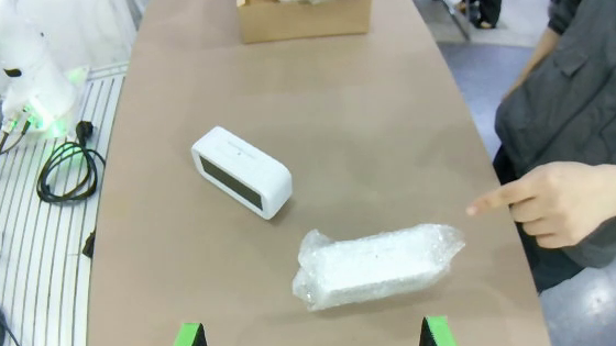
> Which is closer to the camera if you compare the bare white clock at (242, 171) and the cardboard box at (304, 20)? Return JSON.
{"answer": "bare white clock"}
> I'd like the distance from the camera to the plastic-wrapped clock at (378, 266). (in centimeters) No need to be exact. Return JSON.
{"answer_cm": 42}
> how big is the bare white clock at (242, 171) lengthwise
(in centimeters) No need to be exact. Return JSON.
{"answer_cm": 14}
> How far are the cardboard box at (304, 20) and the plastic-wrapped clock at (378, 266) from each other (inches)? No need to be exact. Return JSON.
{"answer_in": 19}
